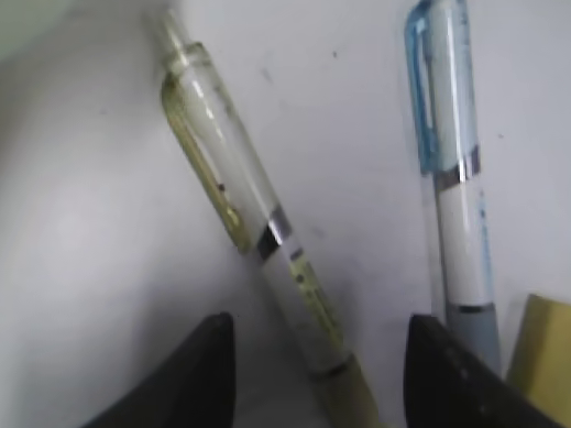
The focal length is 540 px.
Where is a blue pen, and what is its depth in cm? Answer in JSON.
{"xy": [453, 200], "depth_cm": 14.9}
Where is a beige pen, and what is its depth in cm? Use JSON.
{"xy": [276, 263], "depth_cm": 13.7}
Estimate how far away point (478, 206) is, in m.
0.151
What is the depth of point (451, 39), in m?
0.148
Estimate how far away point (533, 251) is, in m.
0.156
